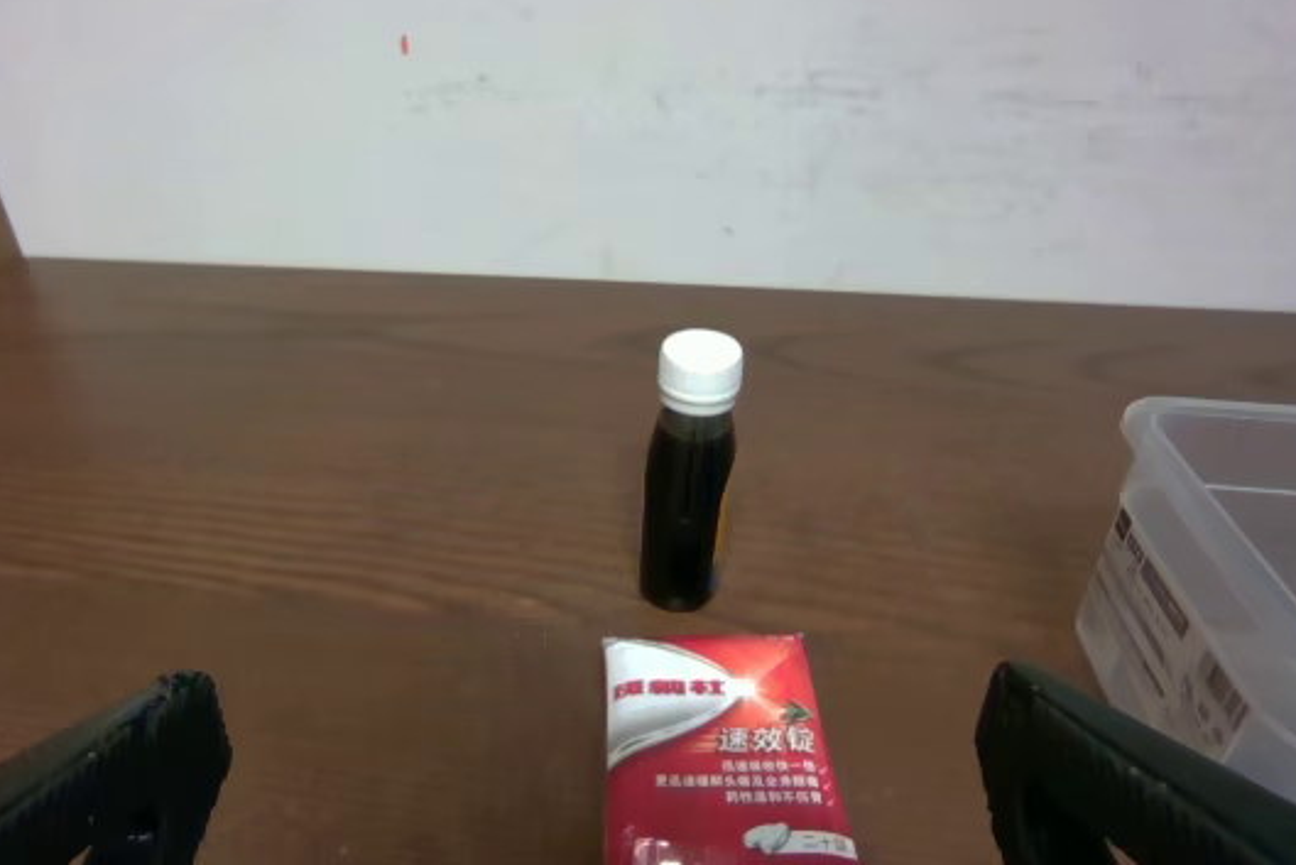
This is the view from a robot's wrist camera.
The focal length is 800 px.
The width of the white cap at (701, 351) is 2.8 cm.
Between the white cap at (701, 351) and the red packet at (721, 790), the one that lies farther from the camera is the white cap.
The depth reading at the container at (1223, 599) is 22.7 cm.
